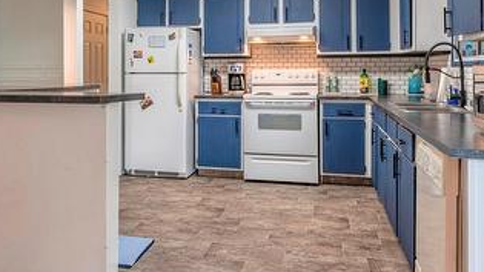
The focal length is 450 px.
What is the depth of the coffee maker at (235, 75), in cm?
553.9
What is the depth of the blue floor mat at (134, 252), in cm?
292.8
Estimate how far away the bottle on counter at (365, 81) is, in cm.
510.2
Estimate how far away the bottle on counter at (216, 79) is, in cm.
544.5
